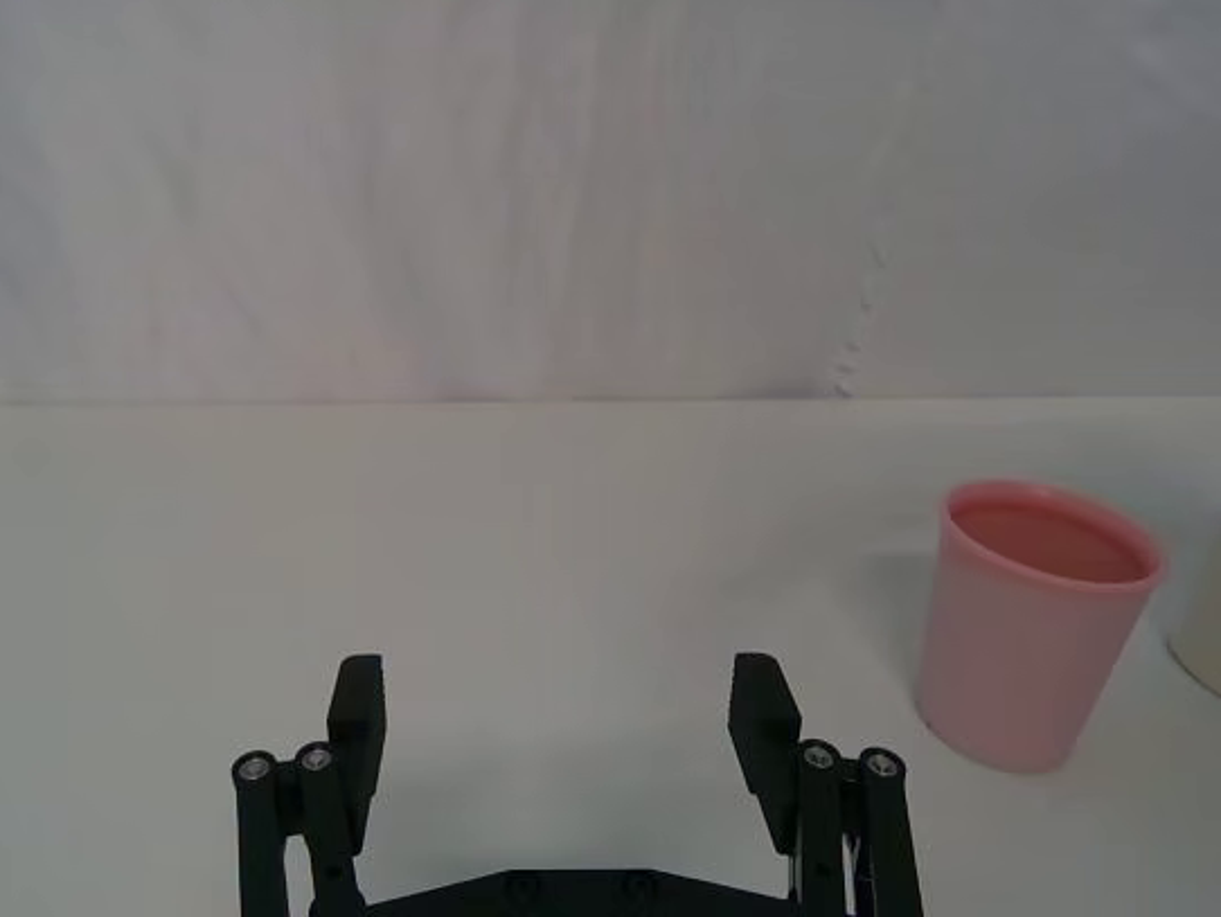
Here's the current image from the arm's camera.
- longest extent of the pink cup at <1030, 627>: 10.7 centimetres
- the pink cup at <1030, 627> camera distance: 30.5 centimetres
